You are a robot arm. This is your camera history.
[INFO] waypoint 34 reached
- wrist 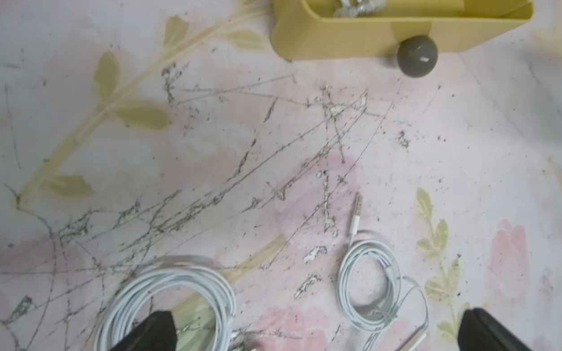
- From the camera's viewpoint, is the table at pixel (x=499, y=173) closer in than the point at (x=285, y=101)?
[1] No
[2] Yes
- [1]
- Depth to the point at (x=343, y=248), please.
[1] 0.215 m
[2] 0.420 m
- [1]
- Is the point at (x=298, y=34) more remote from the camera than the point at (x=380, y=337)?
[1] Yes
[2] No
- [2]
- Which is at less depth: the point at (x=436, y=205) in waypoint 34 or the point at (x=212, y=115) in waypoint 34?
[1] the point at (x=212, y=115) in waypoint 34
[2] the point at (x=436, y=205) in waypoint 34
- [1]
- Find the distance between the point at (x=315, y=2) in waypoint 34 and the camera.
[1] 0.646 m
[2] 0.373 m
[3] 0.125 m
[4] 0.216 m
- [4]
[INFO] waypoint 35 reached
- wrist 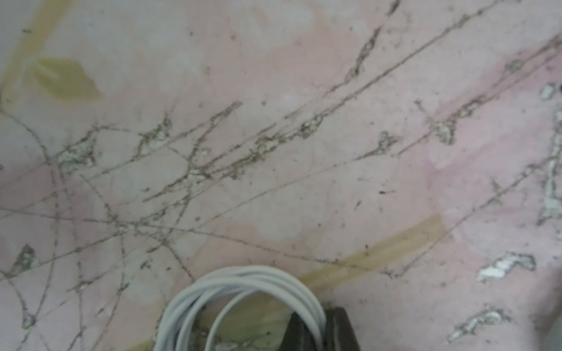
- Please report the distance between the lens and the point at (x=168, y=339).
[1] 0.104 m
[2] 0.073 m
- [1]
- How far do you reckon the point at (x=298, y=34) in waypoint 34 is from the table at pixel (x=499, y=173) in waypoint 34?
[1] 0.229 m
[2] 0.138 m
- [1]
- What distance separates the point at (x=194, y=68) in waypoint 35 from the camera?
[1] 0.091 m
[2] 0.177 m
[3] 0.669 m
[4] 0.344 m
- [1]
